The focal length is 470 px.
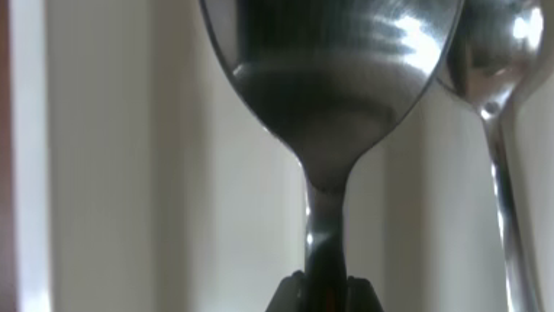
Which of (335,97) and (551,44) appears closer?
(335,97)

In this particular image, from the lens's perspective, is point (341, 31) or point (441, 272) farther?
point (441, 272)

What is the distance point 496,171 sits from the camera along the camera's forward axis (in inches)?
6.58

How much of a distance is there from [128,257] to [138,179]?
34 mm

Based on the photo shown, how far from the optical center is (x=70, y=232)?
0.191 metres

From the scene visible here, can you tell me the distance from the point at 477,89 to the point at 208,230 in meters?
0.126

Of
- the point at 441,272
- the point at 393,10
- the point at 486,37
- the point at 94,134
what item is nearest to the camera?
the point at 393,10

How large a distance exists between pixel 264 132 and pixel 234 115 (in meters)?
0.016

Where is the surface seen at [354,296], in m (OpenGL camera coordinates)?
(0.014, -0.024, -0.082)

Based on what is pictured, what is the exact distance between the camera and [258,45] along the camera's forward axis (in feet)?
0.266

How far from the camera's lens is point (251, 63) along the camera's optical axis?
0.082 metres

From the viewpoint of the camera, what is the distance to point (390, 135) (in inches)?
6.97

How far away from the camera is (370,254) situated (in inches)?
7.17

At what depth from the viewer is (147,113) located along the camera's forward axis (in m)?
0.216

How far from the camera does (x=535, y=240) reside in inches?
6.46

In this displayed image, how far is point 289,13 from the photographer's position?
7.9cm

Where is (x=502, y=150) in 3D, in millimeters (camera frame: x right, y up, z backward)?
(83, 2, -166)

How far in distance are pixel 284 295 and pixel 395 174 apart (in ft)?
0.347

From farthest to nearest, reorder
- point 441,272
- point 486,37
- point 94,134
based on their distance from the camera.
1. point 94,134
2. point 441,272
3. point 486,37

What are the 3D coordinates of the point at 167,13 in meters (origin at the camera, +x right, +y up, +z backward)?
(-0.048, 0.064, -0.213)

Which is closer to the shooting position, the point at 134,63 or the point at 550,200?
the point at 550,200

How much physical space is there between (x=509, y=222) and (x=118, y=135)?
16.0cm

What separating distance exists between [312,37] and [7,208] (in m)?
0.237
